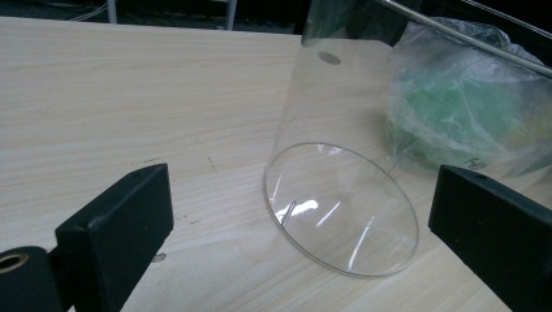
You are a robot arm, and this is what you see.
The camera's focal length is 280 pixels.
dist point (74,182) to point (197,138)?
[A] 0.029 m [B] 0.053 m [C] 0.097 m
C
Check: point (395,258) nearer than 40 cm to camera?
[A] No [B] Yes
B
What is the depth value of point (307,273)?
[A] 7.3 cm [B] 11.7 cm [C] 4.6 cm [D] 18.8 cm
D
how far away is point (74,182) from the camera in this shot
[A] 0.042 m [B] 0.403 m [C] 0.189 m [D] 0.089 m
C
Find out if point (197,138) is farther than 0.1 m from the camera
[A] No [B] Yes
B
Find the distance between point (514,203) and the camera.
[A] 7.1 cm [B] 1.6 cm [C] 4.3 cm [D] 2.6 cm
A
